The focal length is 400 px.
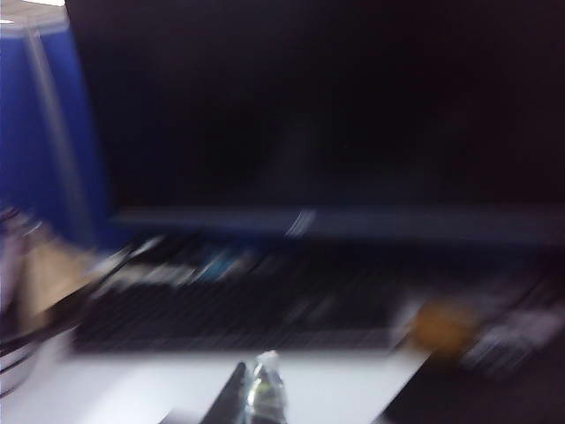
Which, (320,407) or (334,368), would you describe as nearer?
(320,407)

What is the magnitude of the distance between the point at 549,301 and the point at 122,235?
0.792 metres

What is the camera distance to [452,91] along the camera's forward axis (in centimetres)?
41.9

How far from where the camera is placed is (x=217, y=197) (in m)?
0.538

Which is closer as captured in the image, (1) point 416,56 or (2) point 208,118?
(1) point 416,56

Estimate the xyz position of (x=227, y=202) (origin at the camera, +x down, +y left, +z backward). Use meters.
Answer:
(-0.011, 0.081, -0.537)

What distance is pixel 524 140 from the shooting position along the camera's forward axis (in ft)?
1.372

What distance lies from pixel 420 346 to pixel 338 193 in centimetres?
20.1

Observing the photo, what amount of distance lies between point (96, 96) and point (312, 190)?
0.308 m

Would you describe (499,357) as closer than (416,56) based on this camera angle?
No

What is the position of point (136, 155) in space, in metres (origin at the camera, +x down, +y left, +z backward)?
(-0.074, 0.204, -0.544)

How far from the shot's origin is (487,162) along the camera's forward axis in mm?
436

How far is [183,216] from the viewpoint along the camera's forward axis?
0.563 m

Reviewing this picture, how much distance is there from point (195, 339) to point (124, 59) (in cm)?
35.8

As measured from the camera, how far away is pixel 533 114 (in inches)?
16.03

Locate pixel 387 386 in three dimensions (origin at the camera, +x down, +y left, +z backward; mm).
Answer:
(196, -112, -450)

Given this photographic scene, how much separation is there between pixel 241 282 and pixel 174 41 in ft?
1.098

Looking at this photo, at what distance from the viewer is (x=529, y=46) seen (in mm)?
386

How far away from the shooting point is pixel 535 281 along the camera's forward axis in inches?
21.32

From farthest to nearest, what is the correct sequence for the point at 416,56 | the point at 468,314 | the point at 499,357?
the point at 468,314, the point at 499,357, the point at 416,56

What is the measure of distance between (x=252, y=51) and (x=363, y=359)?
1.267 ft

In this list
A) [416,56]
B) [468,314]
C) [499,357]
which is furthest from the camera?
[468,314]

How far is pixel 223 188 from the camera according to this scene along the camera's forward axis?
0.531 meters
